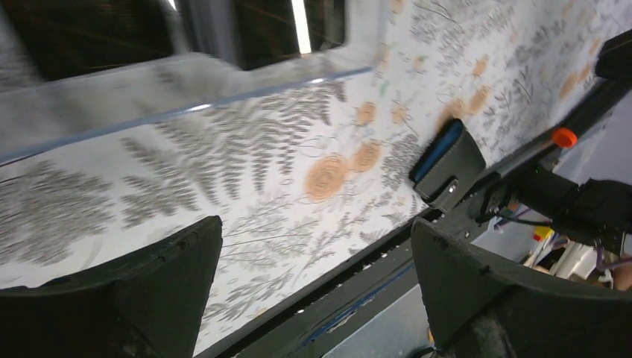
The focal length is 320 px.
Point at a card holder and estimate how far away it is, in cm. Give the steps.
Position in the image: (449, 168)
Endpoints: (424, 200), (472, 138)
Size in the image = sqrt((472 - 424)^2 + (200 - 138)^2) = 78 px
True size ≈ 7.9 cm
Distance = focal length * true size / size in the image = 320 * 7.9 / 78 = 32.4 cm
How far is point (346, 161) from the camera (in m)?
0.253
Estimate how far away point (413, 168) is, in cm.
31.4
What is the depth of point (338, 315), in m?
0.379
